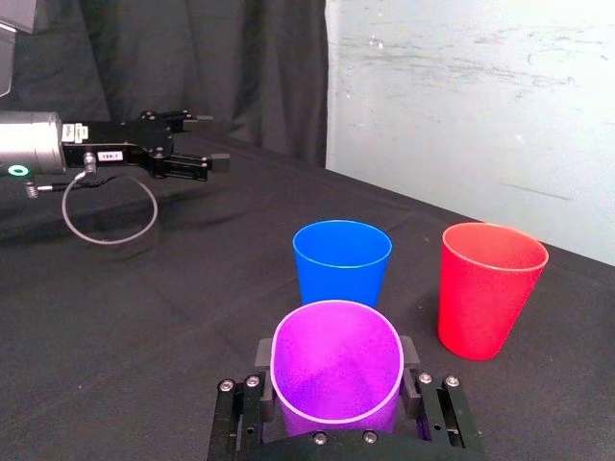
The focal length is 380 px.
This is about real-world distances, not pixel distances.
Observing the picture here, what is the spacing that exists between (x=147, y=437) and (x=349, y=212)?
0.338 m

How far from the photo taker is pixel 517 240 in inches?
10.27

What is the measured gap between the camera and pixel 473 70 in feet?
2.251

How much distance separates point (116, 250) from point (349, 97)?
686 millimetres

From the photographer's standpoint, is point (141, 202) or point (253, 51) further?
point (253, 51)

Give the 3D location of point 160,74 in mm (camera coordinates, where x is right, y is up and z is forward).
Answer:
(-308, 333, 770)

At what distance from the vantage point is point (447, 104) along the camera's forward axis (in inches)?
29.12

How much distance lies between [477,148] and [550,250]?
14.91 inches

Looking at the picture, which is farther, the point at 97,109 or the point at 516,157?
the point at 97,109

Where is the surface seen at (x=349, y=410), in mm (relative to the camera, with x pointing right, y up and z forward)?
(20, -92, 198)

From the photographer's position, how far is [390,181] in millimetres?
899

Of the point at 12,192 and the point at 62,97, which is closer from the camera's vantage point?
the point at 12,192

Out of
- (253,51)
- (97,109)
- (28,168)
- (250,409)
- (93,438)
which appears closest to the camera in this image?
(250,409)

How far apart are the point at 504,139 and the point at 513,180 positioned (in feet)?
0.249

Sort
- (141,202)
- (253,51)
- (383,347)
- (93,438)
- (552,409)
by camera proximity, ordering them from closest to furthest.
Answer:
1. (383,347)
2. (93,438)
3. (552,409)
4. (141,202)
5. (253,51)

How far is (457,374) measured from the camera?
25.5 cm

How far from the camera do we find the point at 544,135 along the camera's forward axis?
635mm

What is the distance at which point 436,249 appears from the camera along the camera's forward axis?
0.402 metres

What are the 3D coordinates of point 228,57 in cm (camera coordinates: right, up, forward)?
(-18.1, 39.2, 82.0)

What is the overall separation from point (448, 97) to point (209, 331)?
25.98 inches

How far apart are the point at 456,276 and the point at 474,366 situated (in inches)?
2.85

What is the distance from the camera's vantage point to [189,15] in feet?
2.458

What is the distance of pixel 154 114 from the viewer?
1.332ft
